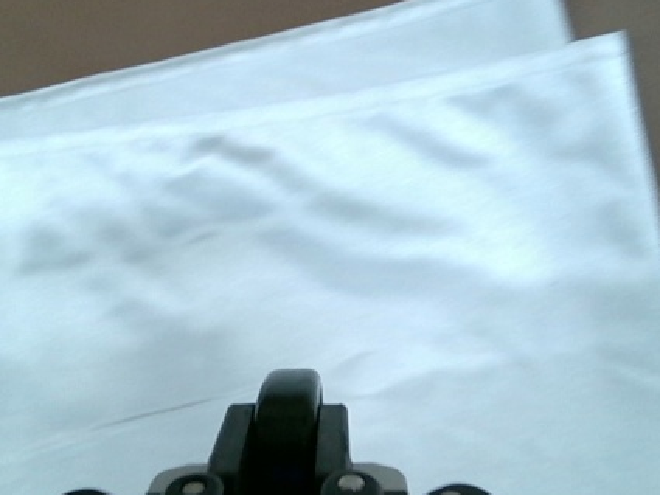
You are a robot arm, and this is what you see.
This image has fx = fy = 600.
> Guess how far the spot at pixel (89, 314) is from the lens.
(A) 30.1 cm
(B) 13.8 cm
(A)
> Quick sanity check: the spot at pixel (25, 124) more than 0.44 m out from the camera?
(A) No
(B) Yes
(A)
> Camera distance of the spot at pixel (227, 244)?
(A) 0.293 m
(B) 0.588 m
(A)
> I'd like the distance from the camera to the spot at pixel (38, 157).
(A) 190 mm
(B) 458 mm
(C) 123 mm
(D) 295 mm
(D)
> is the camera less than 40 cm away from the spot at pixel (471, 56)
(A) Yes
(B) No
(A)
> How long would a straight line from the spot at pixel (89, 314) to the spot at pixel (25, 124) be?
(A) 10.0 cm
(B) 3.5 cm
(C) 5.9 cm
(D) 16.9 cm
(A)
